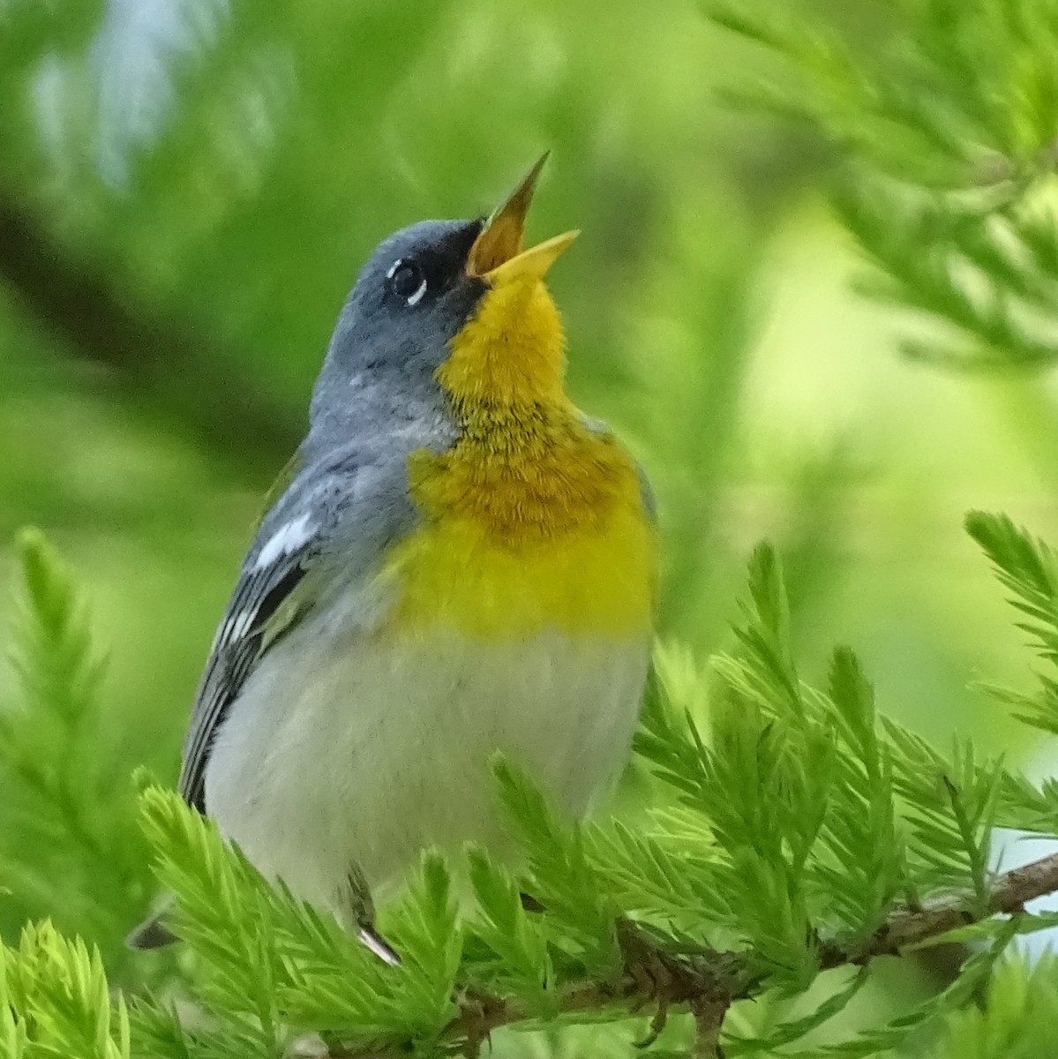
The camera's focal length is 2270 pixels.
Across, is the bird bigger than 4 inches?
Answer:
Nope
